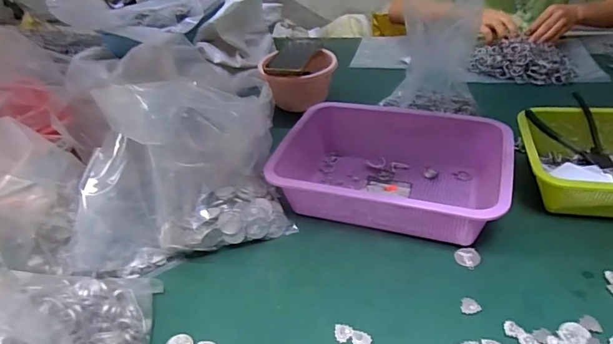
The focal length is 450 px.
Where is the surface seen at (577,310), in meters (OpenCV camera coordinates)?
(0.284, 0.146, 0.472)

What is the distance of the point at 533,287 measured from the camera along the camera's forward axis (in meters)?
0.498

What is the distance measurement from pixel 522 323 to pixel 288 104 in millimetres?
539

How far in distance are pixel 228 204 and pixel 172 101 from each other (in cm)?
18.2

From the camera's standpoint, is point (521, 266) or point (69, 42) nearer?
point (521, 266)

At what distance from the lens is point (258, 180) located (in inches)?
23.93

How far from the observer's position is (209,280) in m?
0.552

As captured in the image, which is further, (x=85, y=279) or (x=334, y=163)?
(x=334, y=163)

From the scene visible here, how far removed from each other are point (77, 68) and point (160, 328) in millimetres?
561

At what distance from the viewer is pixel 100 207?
54.1 centimetres

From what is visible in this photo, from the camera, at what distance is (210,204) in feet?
1.931

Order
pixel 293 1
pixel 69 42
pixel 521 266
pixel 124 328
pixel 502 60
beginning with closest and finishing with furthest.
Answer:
pixel 124 328
pixel 521 266
pixel 502 60
pixel 69 42
pixel 293 1

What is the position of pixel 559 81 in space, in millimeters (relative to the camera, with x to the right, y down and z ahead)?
(497, -177, 886)

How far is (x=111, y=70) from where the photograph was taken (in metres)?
0.810

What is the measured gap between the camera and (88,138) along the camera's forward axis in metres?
0.717

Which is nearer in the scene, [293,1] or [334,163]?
[334,163]

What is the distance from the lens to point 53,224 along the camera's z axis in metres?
0.551

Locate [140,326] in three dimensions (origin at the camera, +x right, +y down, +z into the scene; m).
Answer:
(-0.176, 0.164, 0.477)

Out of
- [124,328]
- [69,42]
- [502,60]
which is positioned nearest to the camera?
[124,328]

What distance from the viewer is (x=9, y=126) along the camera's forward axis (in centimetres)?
51.6

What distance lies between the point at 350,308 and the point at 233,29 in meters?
0.636

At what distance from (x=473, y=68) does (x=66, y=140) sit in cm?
79.3

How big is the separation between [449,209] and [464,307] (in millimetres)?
110
